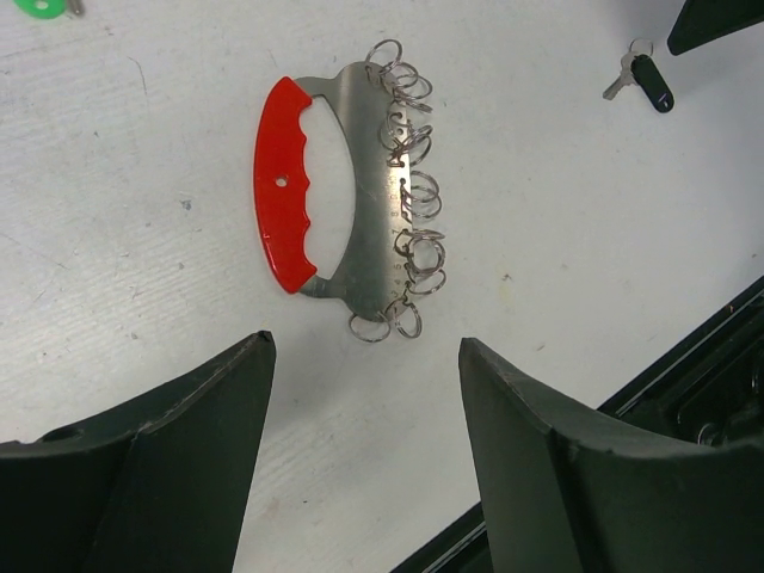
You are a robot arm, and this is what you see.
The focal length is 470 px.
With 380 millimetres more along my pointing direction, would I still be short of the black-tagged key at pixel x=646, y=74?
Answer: No.
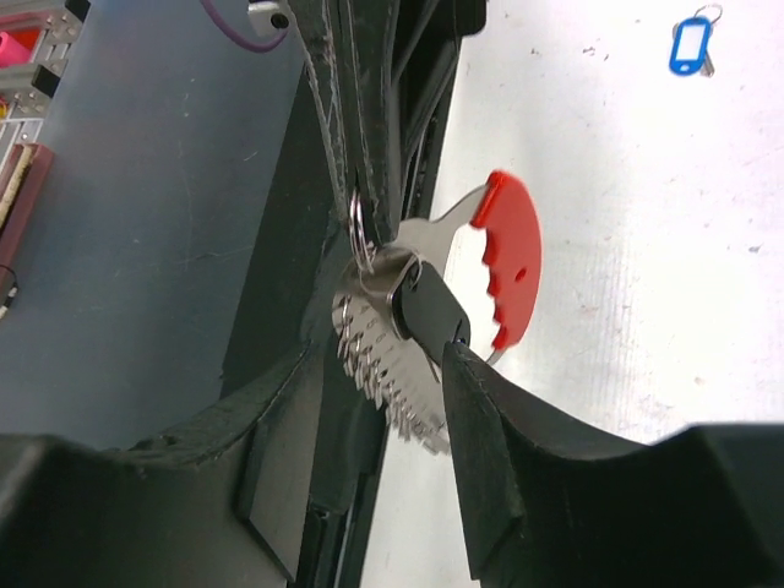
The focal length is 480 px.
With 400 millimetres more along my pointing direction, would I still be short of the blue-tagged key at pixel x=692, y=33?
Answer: No.
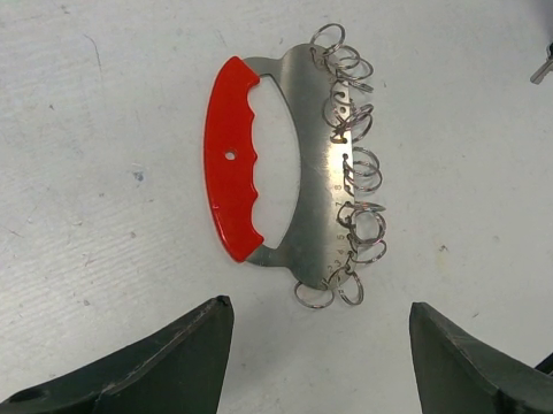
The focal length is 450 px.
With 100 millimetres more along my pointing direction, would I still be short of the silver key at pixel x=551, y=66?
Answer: Yes.
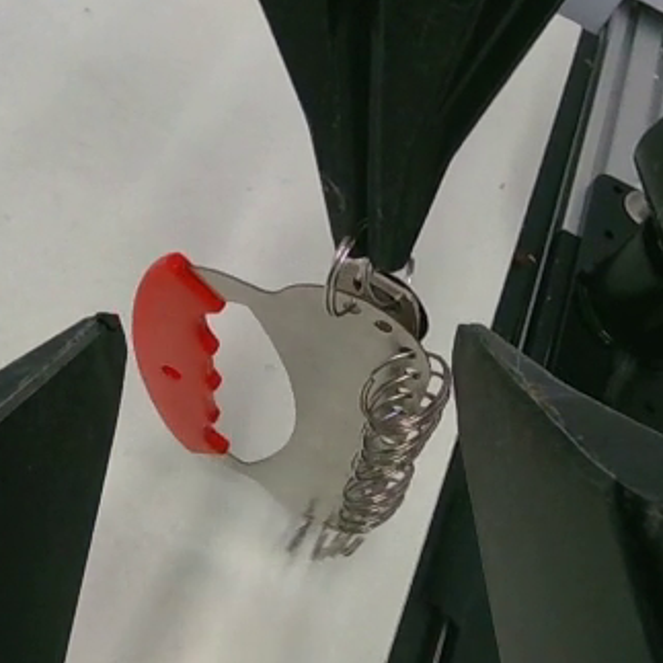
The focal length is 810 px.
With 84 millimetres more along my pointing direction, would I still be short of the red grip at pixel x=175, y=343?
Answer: No.
